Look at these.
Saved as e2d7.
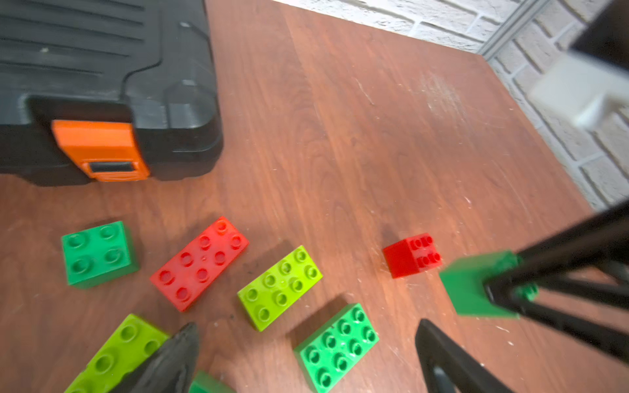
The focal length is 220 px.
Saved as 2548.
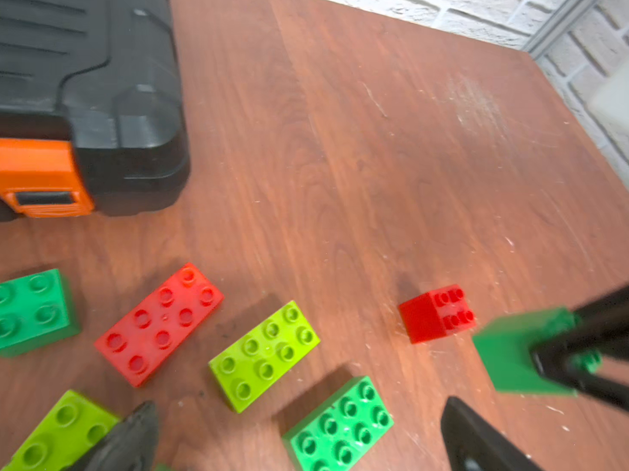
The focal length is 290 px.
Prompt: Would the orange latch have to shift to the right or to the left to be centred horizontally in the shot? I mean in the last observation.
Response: Right

